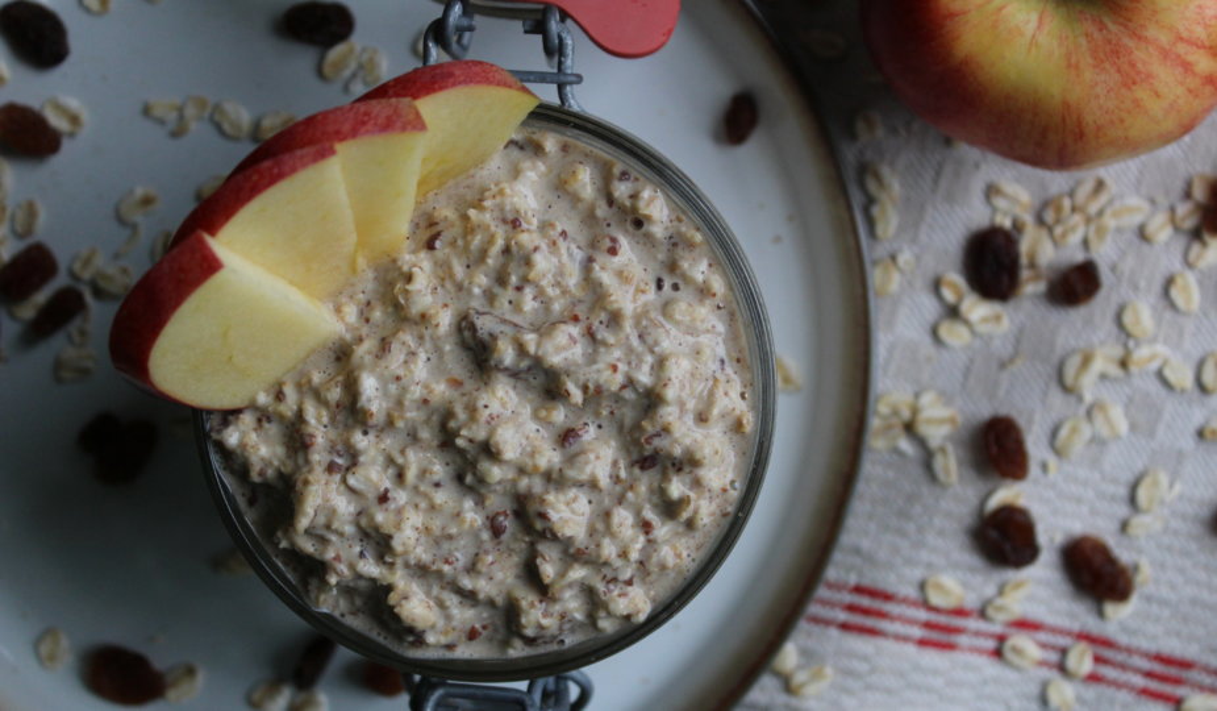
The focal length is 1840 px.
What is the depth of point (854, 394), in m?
0.351
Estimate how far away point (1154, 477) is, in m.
0.368
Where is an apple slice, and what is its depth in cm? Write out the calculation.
Pixel: (215, 327)
Edges: (112, 329), (338, 327)
Span in pixels = √((338 − 112)² + (329 − 327)²) = 226 px
Real span ≈ 3.2 cm
Depth = focal length × real span ÷ span in pixels = 1840 × 3.2 ÷ 226 = 26.1 cm
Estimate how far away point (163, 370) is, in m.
0.264
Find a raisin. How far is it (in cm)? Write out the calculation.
Pixel: (1097, 569)
Edges: (1068, 544), (1129, 597)
Span in pixels = √((1129 − 1068)² + (597 − 544)²) = 81 px
Real span ≈ 1.6 cm
Depth = focal length × real span ÷ span in pixels = 1840 × 1.6 ÷ 81 = 36.3 cm
